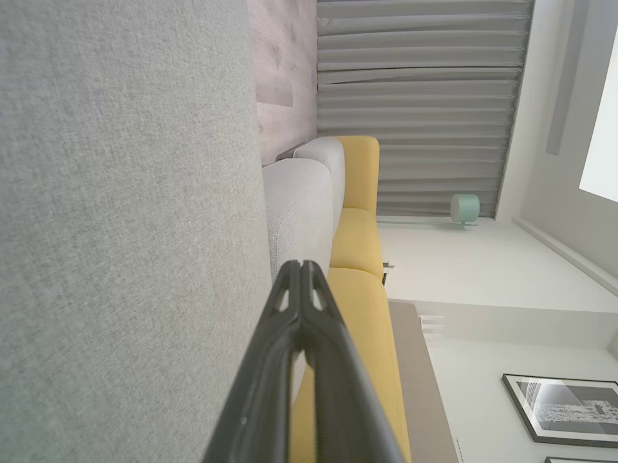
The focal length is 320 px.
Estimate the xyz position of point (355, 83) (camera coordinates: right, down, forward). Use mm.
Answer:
(476, -1551, 3354)

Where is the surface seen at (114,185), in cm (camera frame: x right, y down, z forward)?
(-8.6, -2.0, 13.5)

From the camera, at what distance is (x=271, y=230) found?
2.050 feet

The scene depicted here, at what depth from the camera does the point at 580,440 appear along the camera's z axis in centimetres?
131.9

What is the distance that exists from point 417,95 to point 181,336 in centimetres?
365.3

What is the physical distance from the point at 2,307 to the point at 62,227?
0.033 meters

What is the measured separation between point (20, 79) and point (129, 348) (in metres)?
0.117

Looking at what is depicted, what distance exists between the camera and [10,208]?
94 millimetres

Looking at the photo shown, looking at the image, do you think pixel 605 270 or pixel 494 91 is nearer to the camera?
pixel 605 270

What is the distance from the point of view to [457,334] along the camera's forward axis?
2.022 meters

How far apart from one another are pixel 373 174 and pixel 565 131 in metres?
1.790

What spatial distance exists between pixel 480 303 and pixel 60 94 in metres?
2.237

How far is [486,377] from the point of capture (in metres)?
1.733

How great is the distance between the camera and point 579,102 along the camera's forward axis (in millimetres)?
2716

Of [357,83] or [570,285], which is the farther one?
[357,83]

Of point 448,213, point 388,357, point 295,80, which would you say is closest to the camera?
point 388,357

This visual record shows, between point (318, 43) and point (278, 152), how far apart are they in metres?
2.050

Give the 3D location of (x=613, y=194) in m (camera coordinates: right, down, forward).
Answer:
(2.204, -0.270, 2.275)

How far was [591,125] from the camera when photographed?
2.556 metres

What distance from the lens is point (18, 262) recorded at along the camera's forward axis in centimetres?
9.6

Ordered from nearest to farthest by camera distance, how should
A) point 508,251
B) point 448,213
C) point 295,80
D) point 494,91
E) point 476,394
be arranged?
1. point 476,394
2. point 295,80
3. point 508,251
4. point 494,91
5. point 448,213

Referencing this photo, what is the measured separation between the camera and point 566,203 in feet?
9.127

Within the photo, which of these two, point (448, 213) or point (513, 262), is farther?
point (448, 213)
